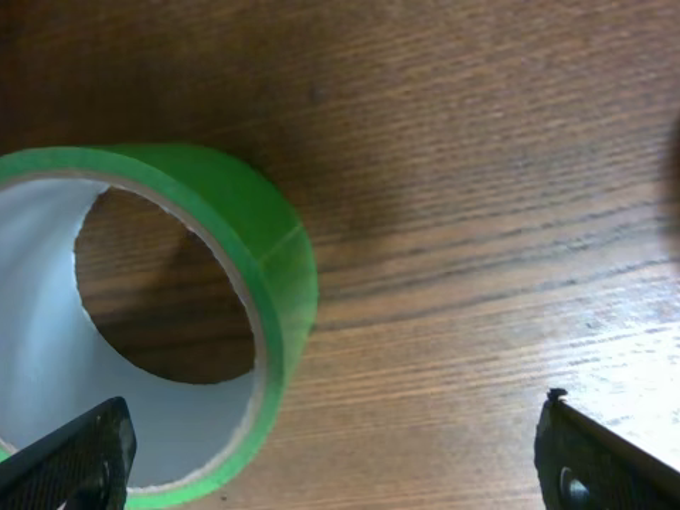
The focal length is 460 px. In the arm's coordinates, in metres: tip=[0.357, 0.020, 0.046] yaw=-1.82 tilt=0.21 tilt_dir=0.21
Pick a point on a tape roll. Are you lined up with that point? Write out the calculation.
Tape roll: at (23, 363)
Spot straight below the gripper: (352, 321)
Error right in the image ≈ -0.090 m
Error up in the image ≈ -0.004 m
Image right, in the arm's axes = (cos(yaw), sin(yaw)) = (cos(-1.82), sin(-1.82)) = (-0.247, -0.969)
Image up, in the arm's axes = (-sin(yaw), cos(yaw)) = (0.969, -0.247)
Move = error right × image right + error up × image up = -0.090 × (-0.247, -0.969) + (-0.004) × (0.969, -0.247) = (0.018, 0.088) m
Target = tip + move = (0.357, 0.020) + (0.018, 0.088) = (0.375, 0.108) m
Distance to move = √(0.018² + 0.088²) = 0.090 m
Lined up (within 0.02 m)? 0.090 ≥ 0.02, so no
